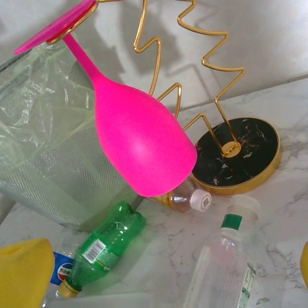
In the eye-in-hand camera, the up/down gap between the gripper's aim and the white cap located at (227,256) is 18 centimeters down.
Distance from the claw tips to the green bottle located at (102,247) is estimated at 32 centimeters.
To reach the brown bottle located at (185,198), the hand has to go right.
